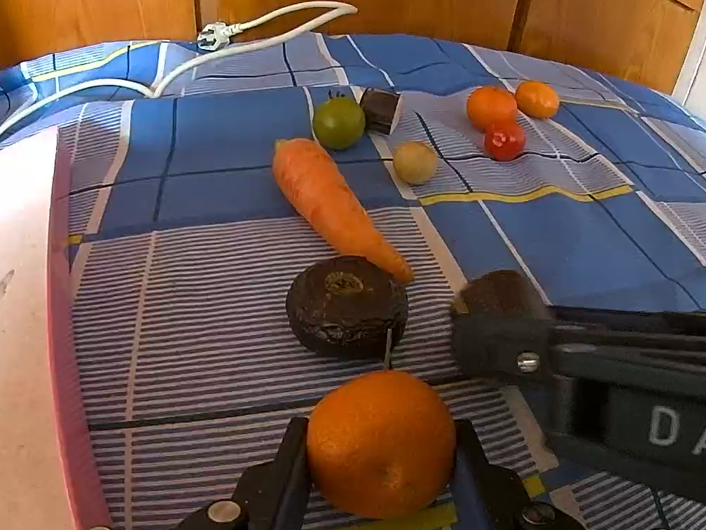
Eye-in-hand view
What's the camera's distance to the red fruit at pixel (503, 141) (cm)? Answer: Roughly 25.5 centimeters from the viewpoint.
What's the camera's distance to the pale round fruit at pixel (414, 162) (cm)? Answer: Roughly 22.5 centimeters from the viewpoint.
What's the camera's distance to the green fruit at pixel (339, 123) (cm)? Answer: Roughly 23.8 centimeters from the viewpoint.
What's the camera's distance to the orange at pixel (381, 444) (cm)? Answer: Roughly 9.6 centimeters from the viewpoint.
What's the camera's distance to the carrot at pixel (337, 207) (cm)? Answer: Roughly 18.3 centimeters from the viewpoint.
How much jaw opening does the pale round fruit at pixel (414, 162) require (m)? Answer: Something like 0.026 meters.
